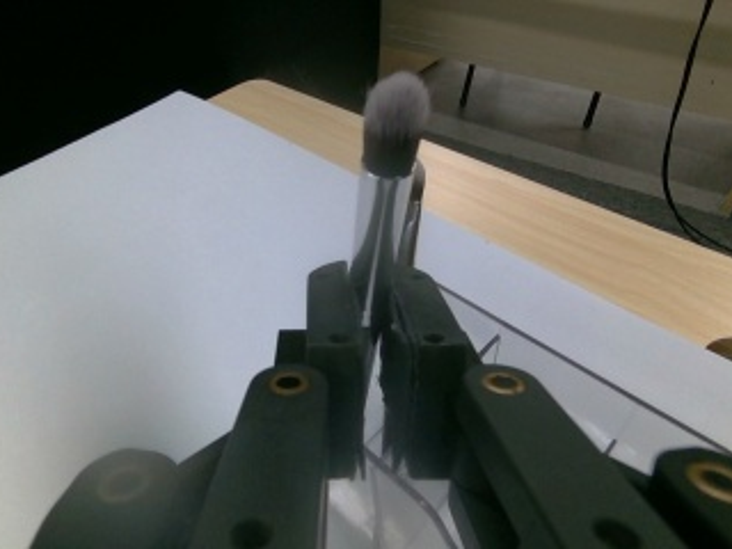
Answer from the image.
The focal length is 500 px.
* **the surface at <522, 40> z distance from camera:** 1358mm.
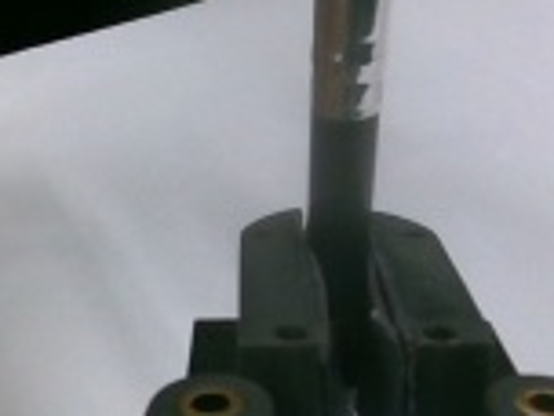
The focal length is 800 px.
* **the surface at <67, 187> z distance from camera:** 371mm.
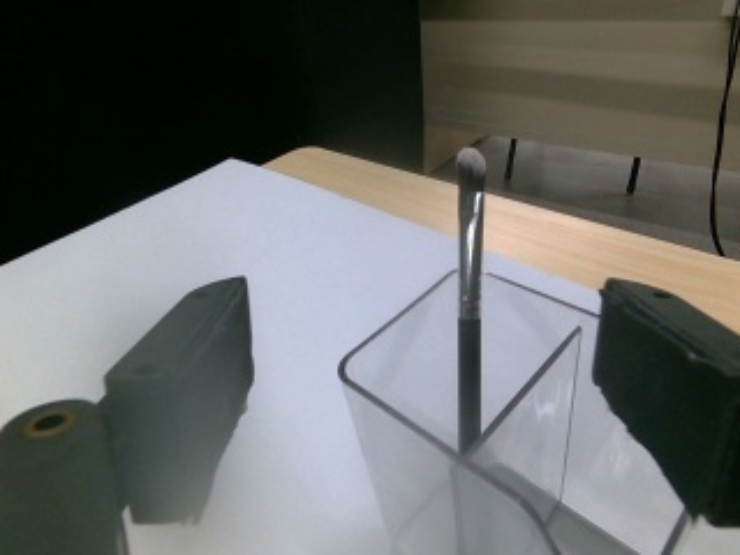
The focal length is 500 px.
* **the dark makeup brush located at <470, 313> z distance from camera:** 157mm.
